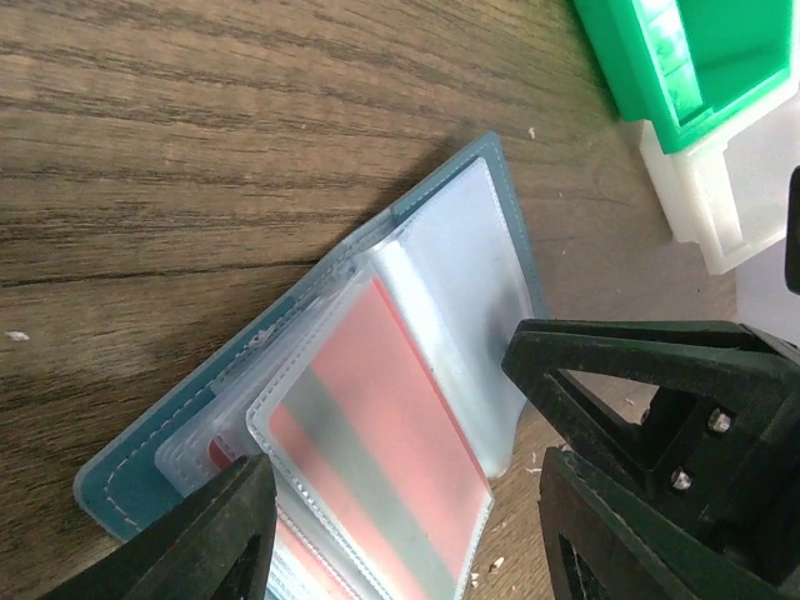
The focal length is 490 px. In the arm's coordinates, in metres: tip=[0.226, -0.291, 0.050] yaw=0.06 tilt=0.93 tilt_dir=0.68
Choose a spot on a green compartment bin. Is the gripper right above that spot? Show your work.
Green compartment bin: pixel (684, 63)
Spot straight below the gripper: (337, 463)
Error right in the picture ≈ 0.196 m
Error up in the picture ≈ 0.161 m
Picture right, in the arm's axes = (cos(yaw), sin(yaw)) = (cos(0.06), sin(0.06)) = (0.998, 0.060)
Picture up, in the arm's axes = (-sin(yaw), cos(yaw)) = (-0.060, 0.998)
Move = error right × picture right + error up × picture up = 0.196 × (0.998, 0.060) + 0.161 × (-0.060, 0.998) = (0.186, 0.172) m
New position = tip + move = (0.226, -0.291) + (0.186, 0.172) = (0.412, -0.119) m
Length of the move = √(0.186² + 0.172²) = 0.253 m
Lined up (within 0.02 m)? 0.253 ≥ 0.02, so no
